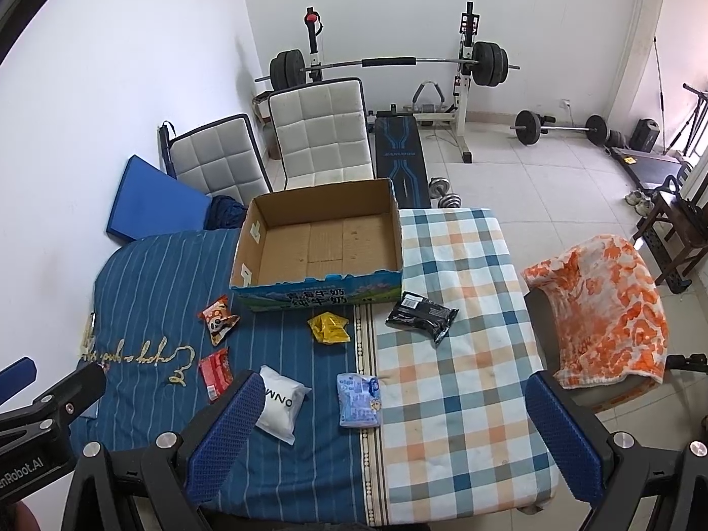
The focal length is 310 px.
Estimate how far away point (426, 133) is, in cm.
216.8
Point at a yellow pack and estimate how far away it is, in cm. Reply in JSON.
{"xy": [328, 328], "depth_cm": 54.8}
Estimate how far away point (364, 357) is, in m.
0.56
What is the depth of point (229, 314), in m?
0.60
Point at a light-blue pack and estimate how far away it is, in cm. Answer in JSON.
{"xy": [360, 400], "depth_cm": 48.5}
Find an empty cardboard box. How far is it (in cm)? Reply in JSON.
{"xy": [319, 243], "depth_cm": 70.3}
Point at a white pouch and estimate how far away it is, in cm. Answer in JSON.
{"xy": [281, 405], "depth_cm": 46.4}
